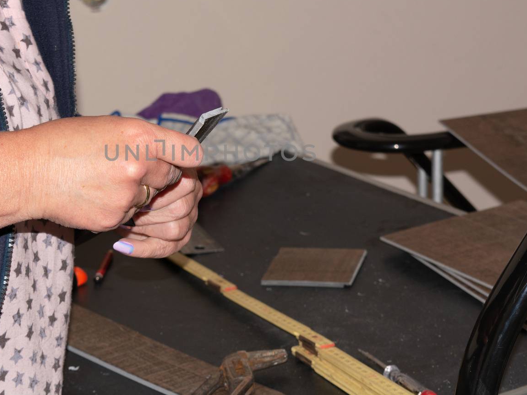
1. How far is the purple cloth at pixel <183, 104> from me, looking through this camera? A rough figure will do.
66 inches
